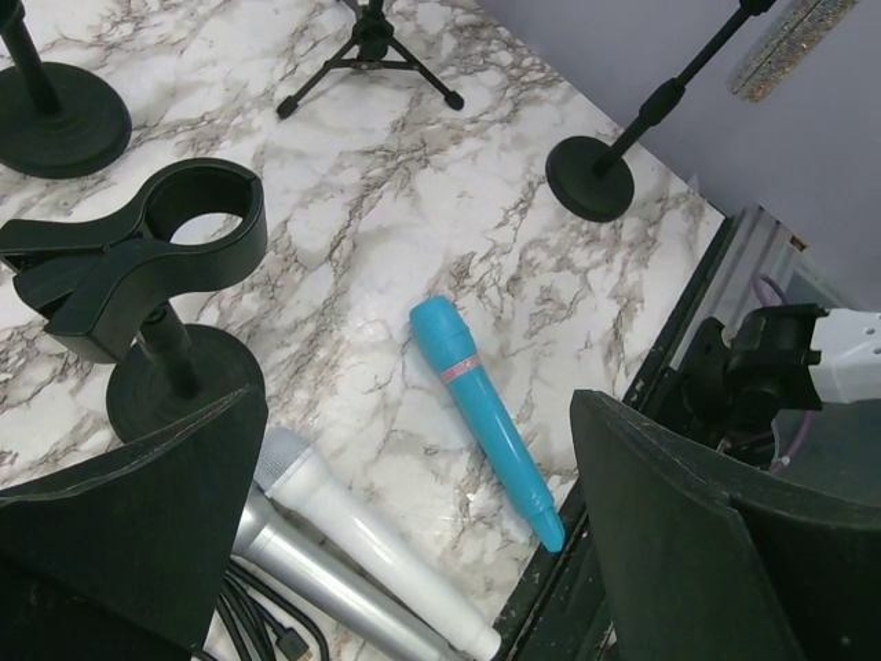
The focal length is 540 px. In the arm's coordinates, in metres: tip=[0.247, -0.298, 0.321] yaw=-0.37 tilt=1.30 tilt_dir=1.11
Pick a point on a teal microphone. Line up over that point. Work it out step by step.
Teal microphone: at (442, 333)
Spot straight below the gripper: (322, 507)
Offset right in the image ≈ 0.086 m
Offset up in the image ≈ 0.143 m
Image right, in the arm's axes = (cos(yaw), sin(yaw)) = (cos(-0.37), sin(-0.37)) = (0.932, -0.362)
Image up, in the arm's axes = (-sin(yaw), cos(yaw)) = (0.362, 0.932)
Move = offset right × image right + offset up × image up = 0.086 × (0.932, -0.362) + 0.143 × (0.362, 0.932) = (0.132, 0.102) m
Goal = tip + move = (0.247, -0.298) + (0.132, 0.102) = (0.379, -0.196) m
Length of the move = √(0.132² + 0.102²) = 0.167 m
Lined up before the move (within 0.02 m)? 0.167 ≥ 0.02, so no
